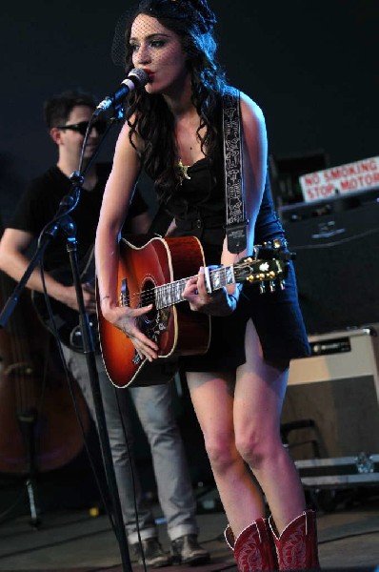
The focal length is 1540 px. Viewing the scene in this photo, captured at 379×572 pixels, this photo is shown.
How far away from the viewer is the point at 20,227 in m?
6.89

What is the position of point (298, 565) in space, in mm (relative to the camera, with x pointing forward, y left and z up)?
(4168, -295, -756)

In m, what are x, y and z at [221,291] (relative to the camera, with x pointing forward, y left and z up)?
(3.95, -0.08, -0.01)

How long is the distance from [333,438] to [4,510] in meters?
2.79

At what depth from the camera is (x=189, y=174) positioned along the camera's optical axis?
4.46m

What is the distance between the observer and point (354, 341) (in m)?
7.06

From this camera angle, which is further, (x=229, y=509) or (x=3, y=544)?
(x=3, y=544)

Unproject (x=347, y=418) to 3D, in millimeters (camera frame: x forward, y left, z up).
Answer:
(7075, -723, -610)

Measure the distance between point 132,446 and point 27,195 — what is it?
1212 millimetres

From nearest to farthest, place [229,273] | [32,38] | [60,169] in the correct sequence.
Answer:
[229,273]
[60,169]
[32,38]

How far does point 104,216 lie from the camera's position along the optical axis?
4.82 m

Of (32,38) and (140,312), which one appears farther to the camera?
(32,38)

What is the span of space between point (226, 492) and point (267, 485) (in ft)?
0.61

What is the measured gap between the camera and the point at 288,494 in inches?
166

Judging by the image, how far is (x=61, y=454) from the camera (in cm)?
873

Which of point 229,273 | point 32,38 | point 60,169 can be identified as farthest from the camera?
point 32,38

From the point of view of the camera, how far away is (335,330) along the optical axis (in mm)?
7418

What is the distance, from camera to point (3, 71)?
9.34 m

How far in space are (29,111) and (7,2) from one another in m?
0.66

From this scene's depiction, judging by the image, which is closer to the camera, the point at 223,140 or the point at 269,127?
the point at 223,140

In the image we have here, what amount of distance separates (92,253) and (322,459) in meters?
1.61

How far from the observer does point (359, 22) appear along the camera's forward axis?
9869 mm

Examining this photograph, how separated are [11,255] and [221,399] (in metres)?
2.74
